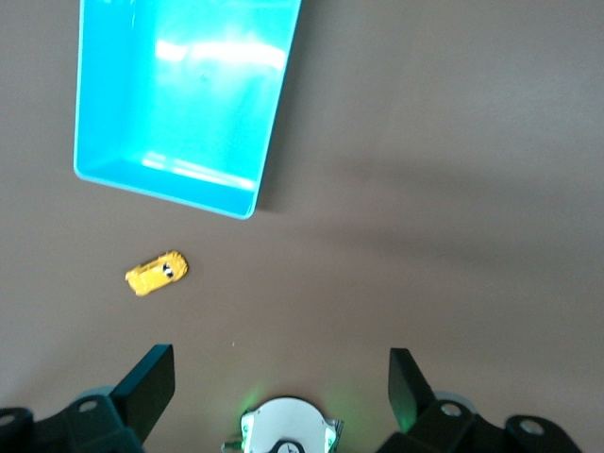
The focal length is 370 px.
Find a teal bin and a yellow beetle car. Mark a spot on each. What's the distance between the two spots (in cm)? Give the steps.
Teal bin: pixel (181, 75), depth ≈ 52.2 cm
Yellow beetle car: pixel (168, 268), depth ≈ 59.4 cm
Difference across the image ≈ 28.7 cm
Depth difference = 59.4 − 52.2 = 7.2 cm
Total distance = √(difference across the image² + depth difference²) = √(28.7² + 7.2²) = 29.6 cm
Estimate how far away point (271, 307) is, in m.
0.641
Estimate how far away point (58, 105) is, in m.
0.540
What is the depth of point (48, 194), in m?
0.587
